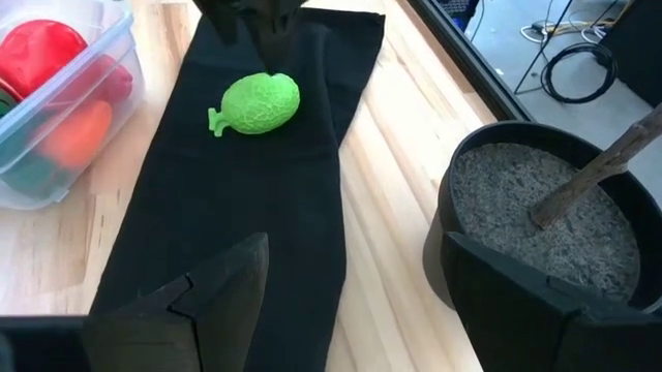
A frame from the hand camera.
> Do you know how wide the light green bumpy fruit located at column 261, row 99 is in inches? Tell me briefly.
Something like 2.6 inches.
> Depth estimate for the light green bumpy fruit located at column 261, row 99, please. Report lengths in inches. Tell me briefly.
Close to 11.0 inches.
